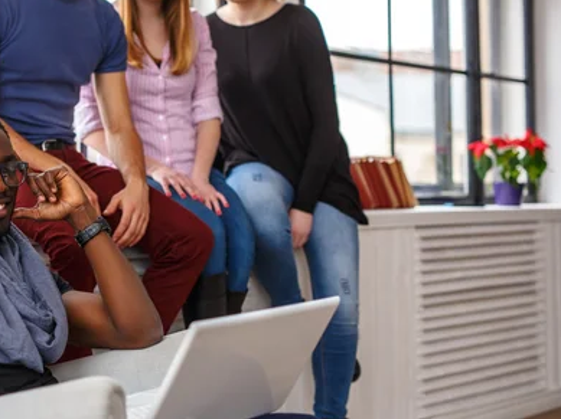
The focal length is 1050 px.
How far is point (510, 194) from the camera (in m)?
4.65
